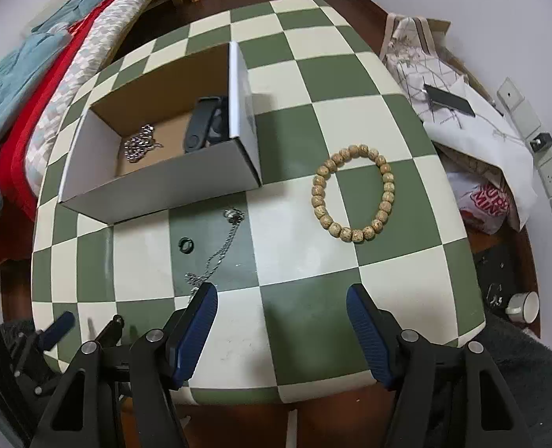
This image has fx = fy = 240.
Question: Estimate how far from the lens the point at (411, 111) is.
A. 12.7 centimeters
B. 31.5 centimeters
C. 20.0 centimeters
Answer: C

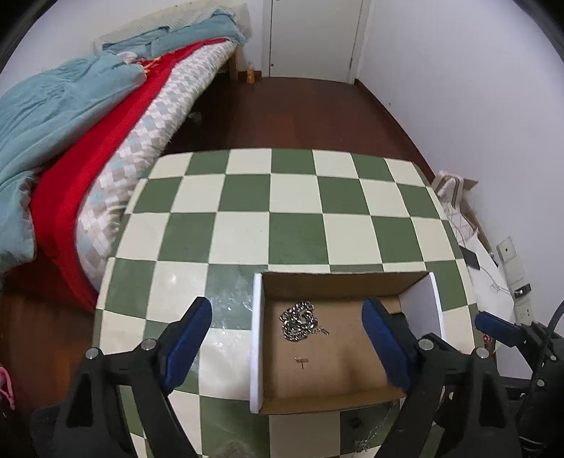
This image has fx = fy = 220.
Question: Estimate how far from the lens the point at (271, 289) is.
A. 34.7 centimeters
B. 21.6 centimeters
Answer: B

